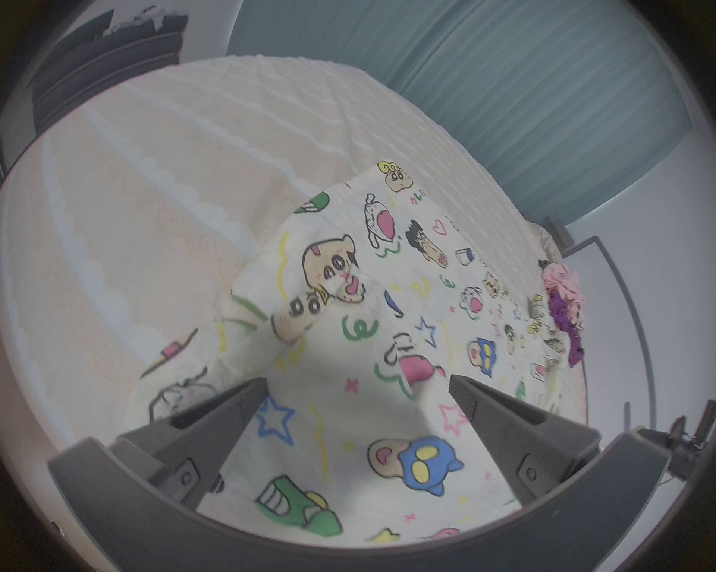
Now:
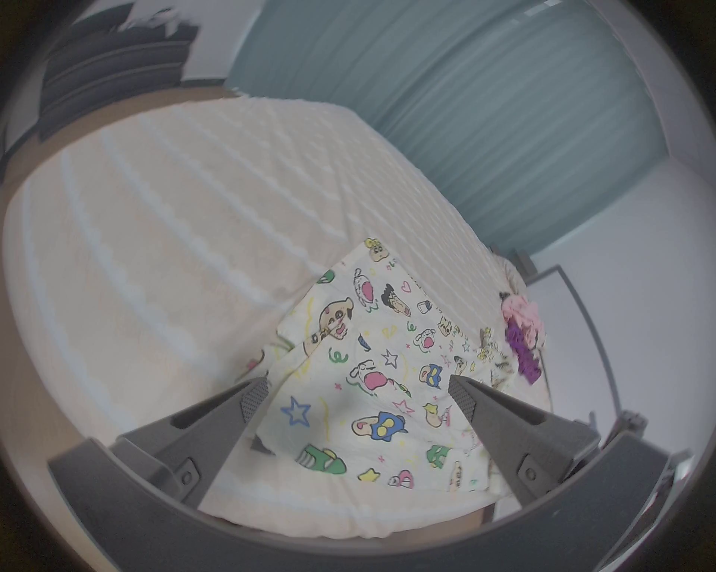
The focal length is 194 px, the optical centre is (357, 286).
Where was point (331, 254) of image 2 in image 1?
[328, 173]
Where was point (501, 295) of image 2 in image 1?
[541, 263]
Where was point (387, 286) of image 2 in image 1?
[413, 223]
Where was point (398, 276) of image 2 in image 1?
[427, 213]
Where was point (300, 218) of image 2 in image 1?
[287, 136]
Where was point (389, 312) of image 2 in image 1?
[418, 259]
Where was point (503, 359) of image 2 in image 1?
[552, 334]
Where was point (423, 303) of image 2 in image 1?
[463, 251]
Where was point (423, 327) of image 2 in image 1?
[464, 284]
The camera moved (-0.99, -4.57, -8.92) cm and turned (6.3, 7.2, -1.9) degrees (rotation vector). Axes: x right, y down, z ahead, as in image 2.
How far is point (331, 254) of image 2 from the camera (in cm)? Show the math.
Same point in image 1: (328, 173)
Lens distortion: too large to triangulate
Depth ≈ 26.5 cm
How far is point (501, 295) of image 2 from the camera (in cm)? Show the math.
Same point in image 1: (541, 263)
Lens distortion: too large to triangulate
Depth ≈ 84.2 cm
